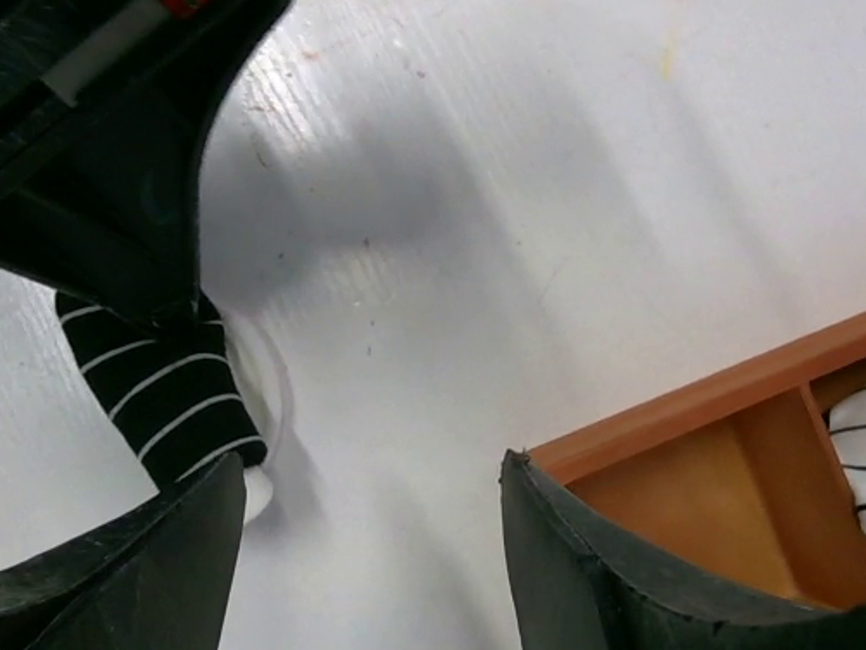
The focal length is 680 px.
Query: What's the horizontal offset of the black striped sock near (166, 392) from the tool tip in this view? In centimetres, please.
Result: 6.5 cm to the left to line up with the black striped sock near (166, 392).
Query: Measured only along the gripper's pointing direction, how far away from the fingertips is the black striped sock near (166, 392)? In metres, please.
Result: About 0.051 m, forward only.
